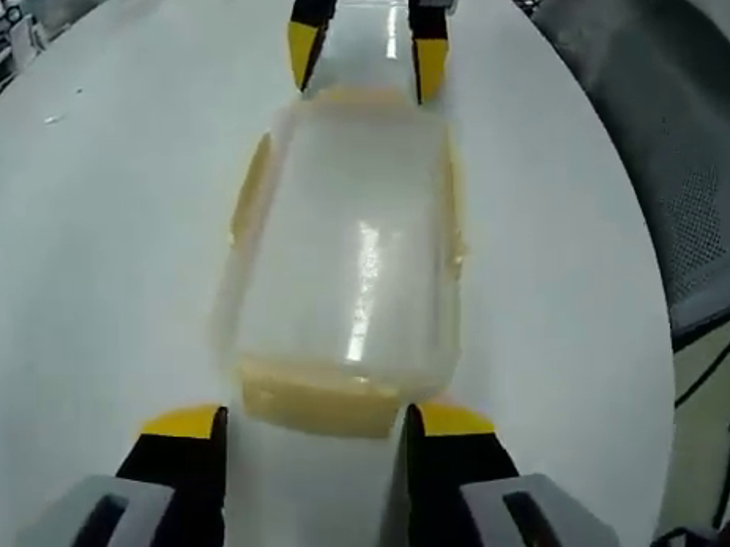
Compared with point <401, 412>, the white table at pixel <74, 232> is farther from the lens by 4.3 centimetres.
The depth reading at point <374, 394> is 13.6 centimetres.
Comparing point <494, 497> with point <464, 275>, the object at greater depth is point <464, 275>.
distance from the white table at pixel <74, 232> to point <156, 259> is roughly 9.6 centimetres
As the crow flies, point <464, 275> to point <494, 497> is 11.4 centimetres.
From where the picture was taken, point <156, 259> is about 16.5 centimetres away.
